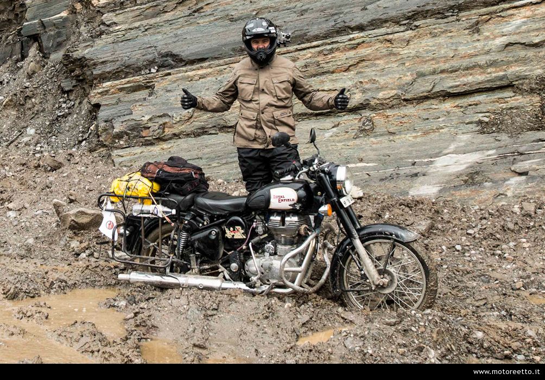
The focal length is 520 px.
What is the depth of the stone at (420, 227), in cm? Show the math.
Opposite edges: (411, 229), (433, 222)
Actual size ≈ 28.6 cm
Apparent size = √((433 - 411)² + (229 - 222)²) = 23 px
Distance from the camera = focal length × actual size / apparent size = 520 × 28.6 / 23 = 646.6 cm
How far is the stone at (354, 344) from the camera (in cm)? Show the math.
Opposite edges: (343, 343), (363, 343)
Actual size ≈ 14.4 cm
Apparent size = 363 - 343 = 20 px
Distance from the camera = focal length × actual size / apparent size = 520 × 14.4 / 20 = 374.4 cm
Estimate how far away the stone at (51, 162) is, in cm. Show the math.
Opposite edges: (43, 157), (61, 168)
Actual size ≈ 34.1 cm
Apparent size = √((61 - 43)² + (168 - 157)²) = 21 px
Distance from the camera = focal length × actual size / apparent size = 520 × 34.1 / 21 = 844.4 cm
